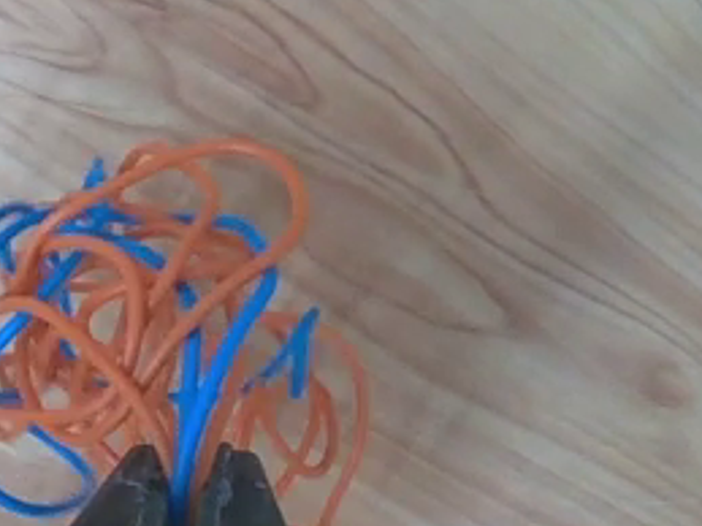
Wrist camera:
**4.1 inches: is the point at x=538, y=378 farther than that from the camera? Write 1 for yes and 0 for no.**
1

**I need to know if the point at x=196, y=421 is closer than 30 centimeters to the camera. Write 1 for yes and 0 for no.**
1

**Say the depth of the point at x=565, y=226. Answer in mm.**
roughly 208 millimeters

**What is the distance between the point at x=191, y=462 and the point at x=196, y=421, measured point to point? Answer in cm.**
roughly 0.6 centimeters

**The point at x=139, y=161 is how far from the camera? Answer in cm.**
roughly 20.2 centimeters

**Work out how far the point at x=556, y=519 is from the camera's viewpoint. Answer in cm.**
roughly 22.0 centimeters

